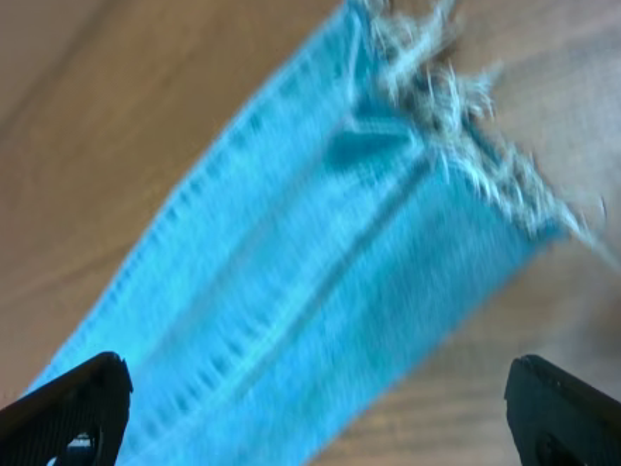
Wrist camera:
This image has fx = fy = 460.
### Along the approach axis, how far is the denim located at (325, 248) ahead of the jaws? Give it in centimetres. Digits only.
11.0

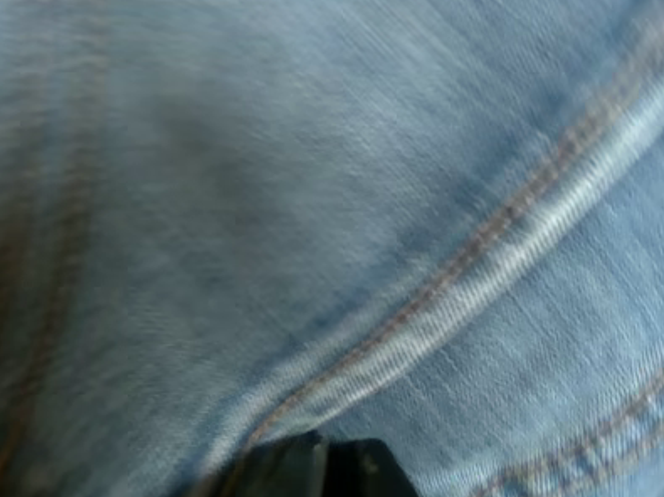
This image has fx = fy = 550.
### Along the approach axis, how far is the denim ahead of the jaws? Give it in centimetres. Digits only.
5.6

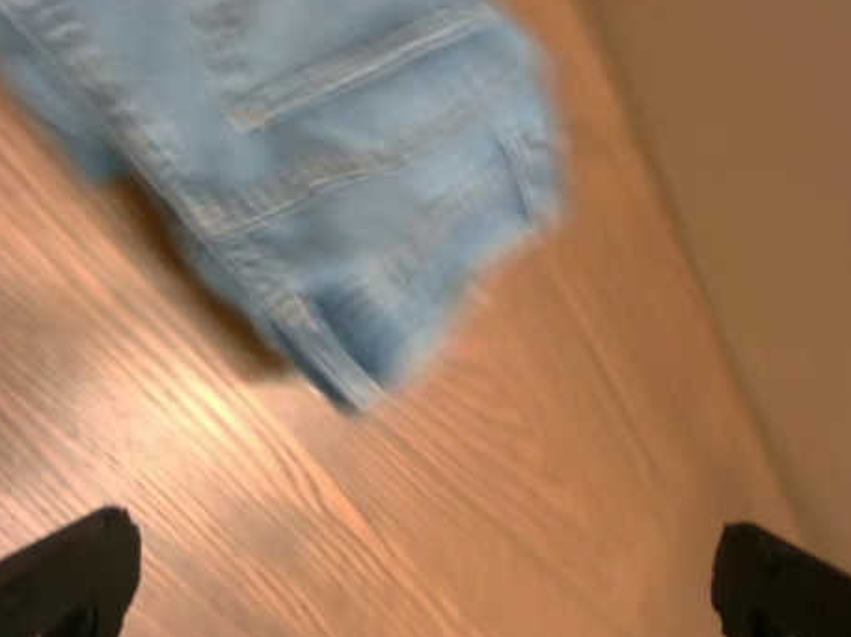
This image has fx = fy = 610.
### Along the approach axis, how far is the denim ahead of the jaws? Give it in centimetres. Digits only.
20.0

